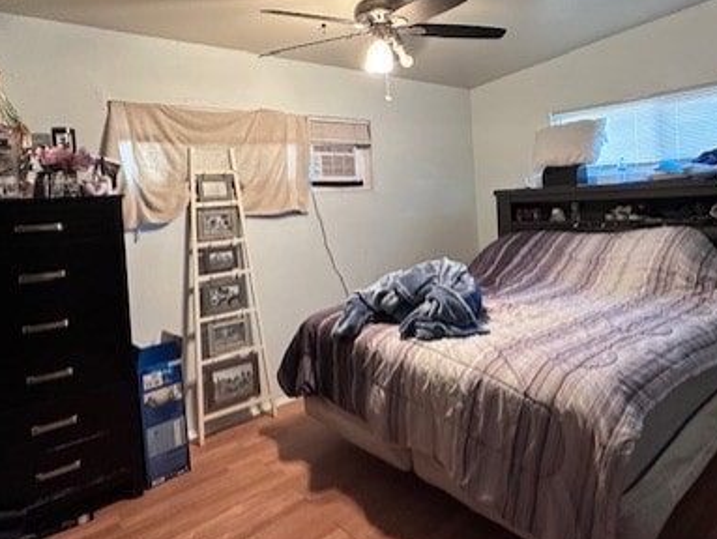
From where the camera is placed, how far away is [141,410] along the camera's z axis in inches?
103

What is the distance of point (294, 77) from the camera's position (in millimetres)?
3392

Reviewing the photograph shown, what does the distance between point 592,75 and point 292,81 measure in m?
2.25

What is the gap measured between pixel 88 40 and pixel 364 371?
231 cm

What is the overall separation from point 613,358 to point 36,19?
3138 millimetres

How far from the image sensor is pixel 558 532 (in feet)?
4.88

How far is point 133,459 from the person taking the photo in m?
2.61

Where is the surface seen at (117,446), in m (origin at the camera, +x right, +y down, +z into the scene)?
(-1.06, 0.78, 2.57)

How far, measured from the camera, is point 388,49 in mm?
2119

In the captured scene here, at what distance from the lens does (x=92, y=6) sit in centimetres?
246

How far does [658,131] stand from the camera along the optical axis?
298 cm

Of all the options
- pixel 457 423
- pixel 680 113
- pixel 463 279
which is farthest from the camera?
pixel 680 113

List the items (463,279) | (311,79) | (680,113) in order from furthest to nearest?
(311,79) > (680,113) > (463,279)

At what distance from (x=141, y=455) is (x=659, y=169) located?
3.35 meters

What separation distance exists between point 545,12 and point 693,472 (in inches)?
99.9

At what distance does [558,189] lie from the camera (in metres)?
3.24

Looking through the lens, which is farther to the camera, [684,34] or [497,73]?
[497,73]

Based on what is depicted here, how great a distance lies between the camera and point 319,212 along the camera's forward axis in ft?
11.9

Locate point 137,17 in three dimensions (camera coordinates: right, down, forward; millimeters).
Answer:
(-1138, -1348, 2606)

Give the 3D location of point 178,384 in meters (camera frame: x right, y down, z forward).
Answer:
(-0.89, 0.56, 2.79)

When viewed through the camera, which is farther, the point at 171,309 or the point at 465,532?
the point at 171,309

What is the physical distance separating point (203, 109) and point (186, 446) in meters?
1.92
